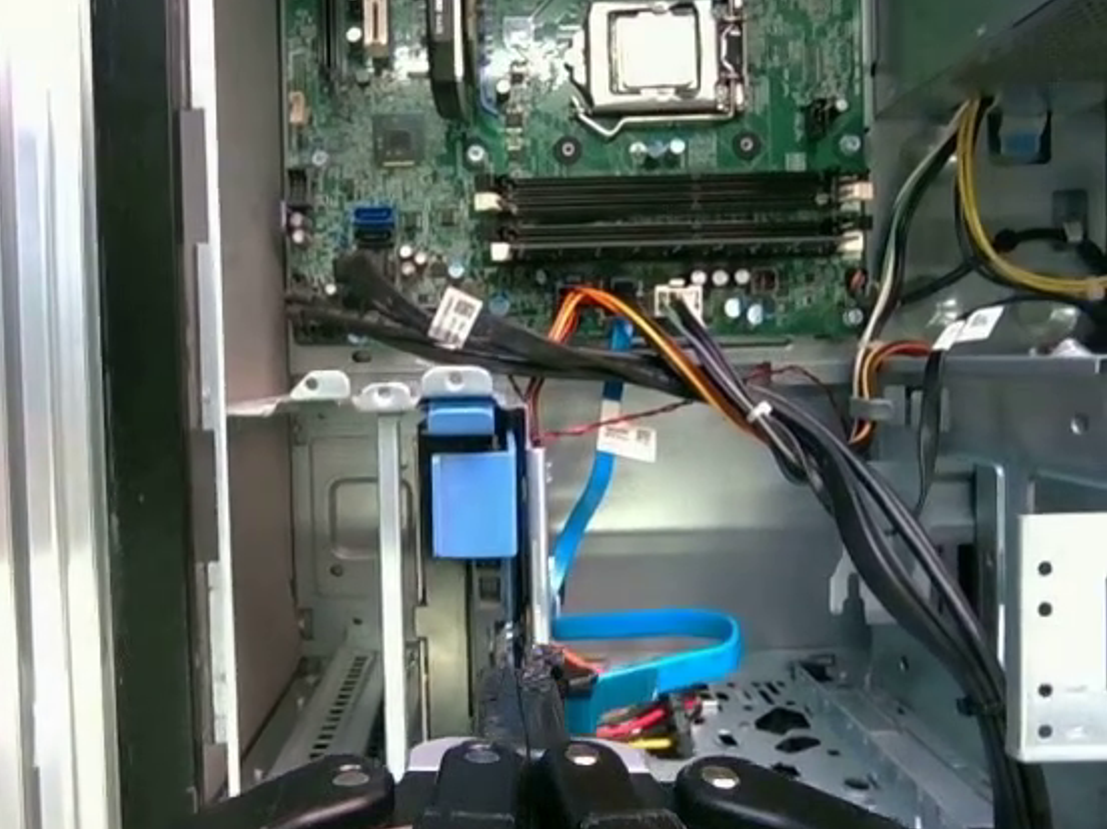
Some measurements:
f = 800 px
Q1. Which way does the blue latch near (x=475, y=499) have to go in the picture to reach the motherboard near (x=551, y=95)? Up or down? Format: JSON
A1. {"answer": "up"}

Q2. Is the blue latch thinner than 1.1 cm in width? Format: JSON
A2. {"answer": false}

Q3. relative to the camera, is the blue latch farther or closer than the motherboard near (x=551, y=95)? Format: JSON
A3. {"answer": "closer"}

